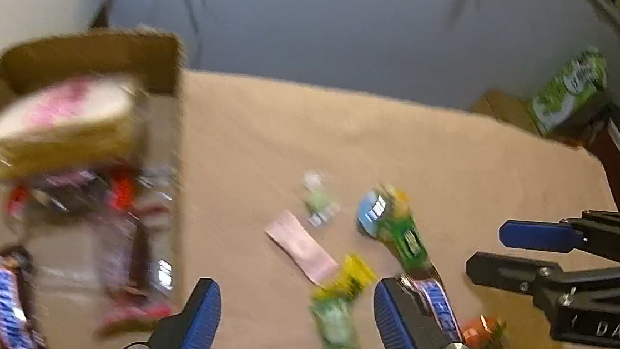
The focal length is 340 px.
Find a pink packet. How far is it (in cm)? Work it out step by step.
Pixel: (301, 245)
Opposite edges: (275, 219), (328, 277)
Apparent span = sqrt((328 - 275)^2 + (277 - 219)^2) = 79 px
True span: about 5.2 cm
Depth = focal length * true span / apparent span = 340 * 5.2 / 79 = 22.4 cm
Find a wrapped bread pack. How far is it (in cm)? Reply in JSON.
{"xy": [65, 128], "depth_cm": 15.1}
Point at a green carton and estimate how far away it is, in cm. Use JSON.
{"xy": [570, 88], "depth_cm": 66.8}
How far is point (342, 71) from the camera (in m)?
0.756
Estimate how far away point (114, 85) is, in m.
0.184
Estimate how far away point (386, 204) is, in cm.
23.4
